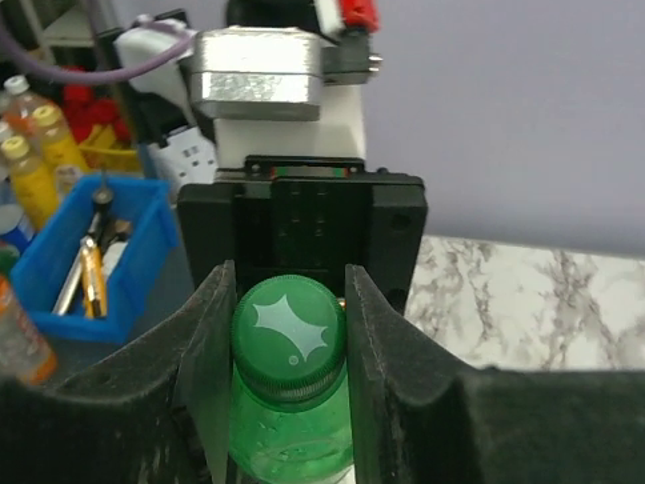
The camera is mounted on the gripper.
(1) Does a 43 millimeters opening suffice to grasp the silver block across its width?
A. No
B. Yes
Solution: B
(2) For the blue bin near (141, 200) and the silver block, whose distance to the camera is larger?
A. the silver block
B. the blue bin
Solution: B
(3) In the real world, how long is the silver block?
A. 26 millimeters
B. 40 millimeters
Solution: B
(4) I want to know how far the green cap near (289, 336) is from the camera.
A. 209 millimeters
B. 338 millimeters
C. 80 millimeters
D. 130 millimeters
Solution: D
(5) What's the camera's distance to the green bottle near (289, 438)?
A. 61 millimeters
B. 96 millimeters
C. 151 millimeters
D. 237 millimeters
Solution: C
